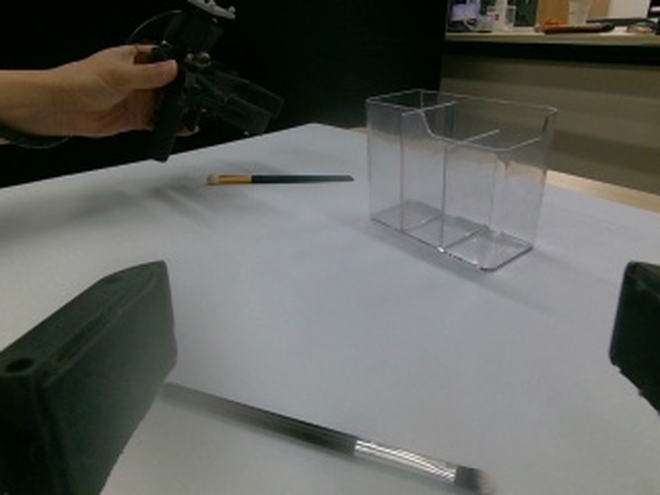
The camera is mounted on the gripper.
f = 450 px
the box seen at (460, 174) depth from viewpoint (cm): 28.8
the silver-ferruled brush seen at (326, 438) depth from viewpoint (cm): 18.7
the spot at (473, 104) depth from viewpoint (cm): 32.8
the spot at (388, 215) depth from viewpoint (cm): 36.5
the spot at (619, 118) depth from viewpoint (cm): 127.4
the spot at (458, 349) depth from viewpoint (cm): 23.4
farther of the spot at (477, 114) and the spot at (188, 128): spot at (188, 128)
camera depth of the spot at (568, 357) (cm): 22.1
